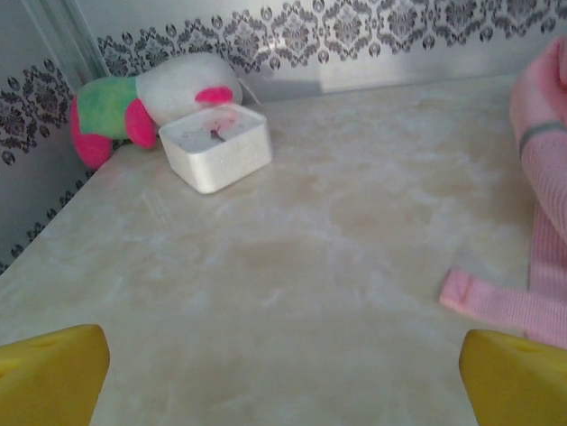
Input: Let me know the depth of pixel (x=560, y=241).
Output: 8.2 in
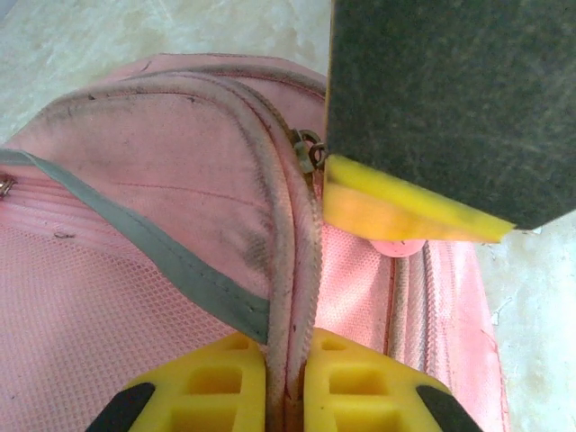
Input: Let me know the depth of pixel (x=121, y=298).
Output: 5.4 in
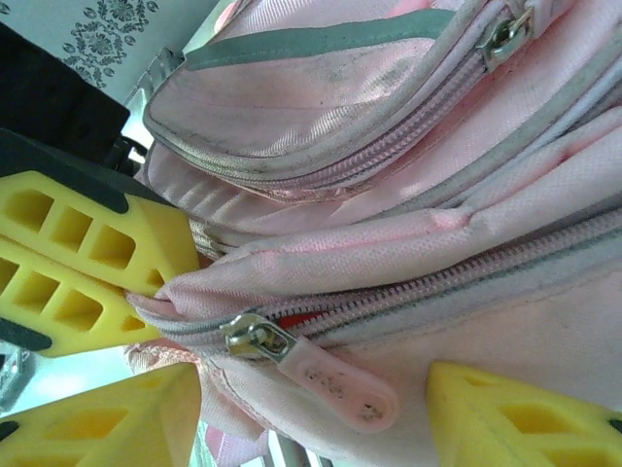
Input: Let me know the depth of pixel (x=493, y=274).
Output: 3.3 in
